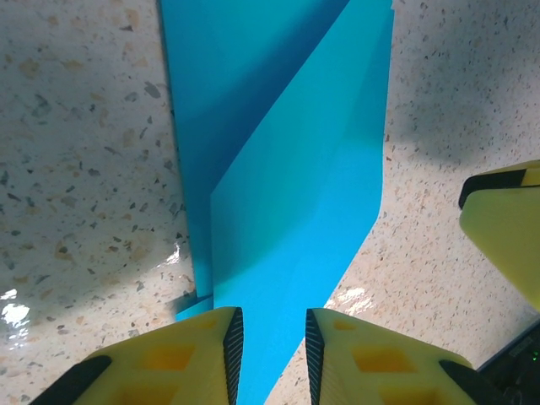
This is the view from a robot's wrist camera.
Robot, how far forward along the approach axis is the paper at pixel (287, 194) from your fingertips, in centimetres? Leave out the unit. 4.7
